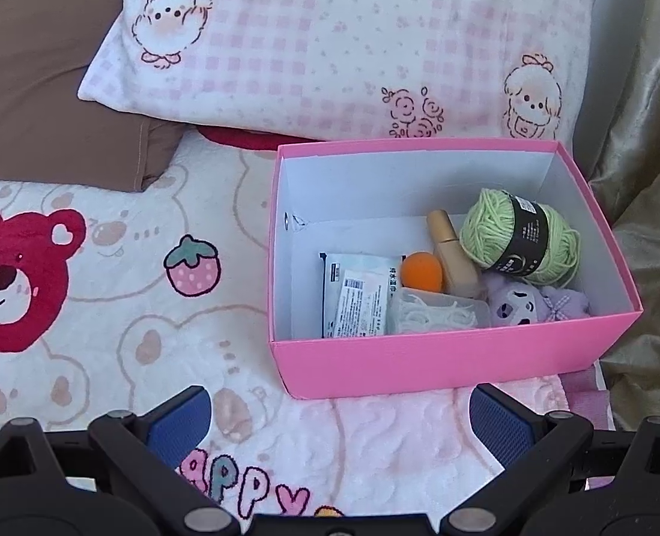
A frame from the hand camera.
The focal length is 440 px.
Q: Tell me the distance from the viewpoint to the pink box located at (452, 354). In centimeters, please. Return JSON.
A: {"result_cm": 30.7}
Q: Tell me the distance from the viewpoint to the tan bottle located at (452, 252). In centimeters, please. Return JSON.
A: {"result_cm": 40.9}
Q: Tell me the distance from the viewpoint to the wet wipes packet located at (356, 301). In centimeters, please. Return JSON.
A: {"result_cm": 37.4}
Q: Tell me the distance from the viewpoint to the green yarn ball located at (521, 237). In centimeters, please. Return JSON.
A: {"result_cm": 36.4}
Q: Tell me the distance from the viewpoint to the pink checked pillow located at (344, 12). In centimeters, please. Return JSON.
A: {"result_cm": 47.6}
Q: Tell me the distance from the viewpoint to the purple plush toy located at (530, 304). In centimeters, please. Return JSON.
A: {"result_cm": 36.6}
